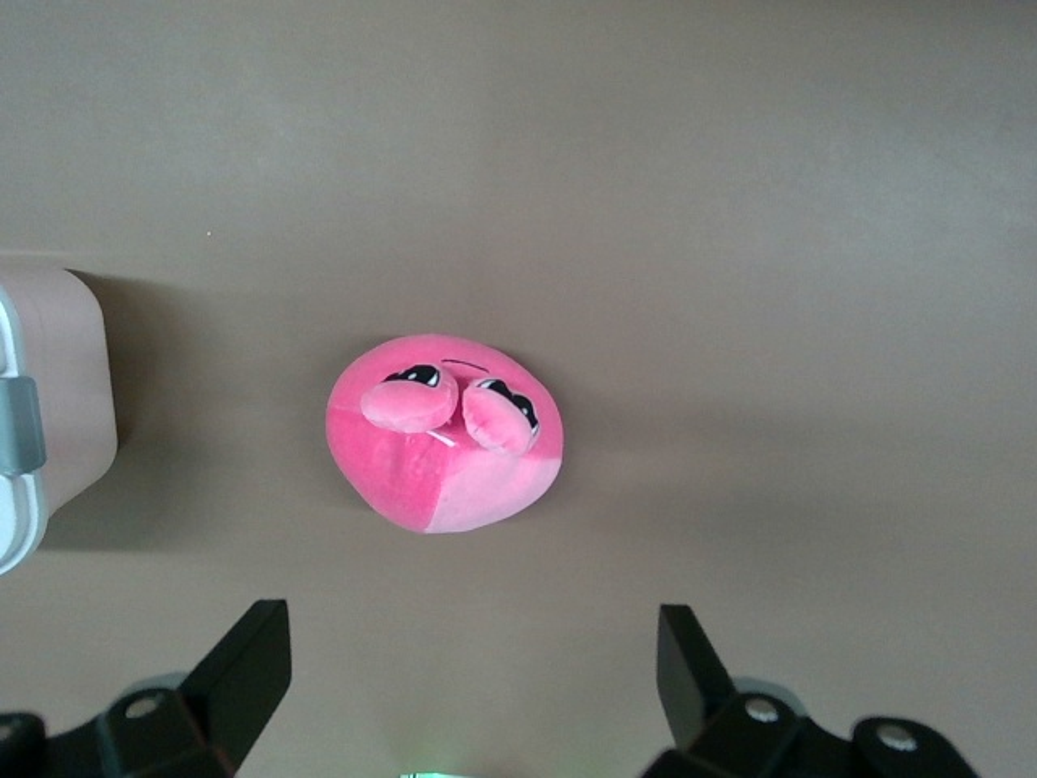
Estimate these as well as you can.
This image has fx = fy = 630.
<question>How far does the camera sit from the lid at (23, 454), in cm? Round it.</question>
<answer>~41 centimeters.</answer>
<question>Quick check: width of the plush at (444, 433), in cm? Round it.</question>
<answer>~17 centimeters.</answer>
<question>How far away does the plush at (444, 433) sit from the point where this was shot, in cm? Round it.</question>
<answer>~42 centimeters.</answer>
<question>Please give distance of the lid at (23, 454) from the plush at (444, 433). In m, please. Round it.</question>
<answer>~0.28 meters.</answer>
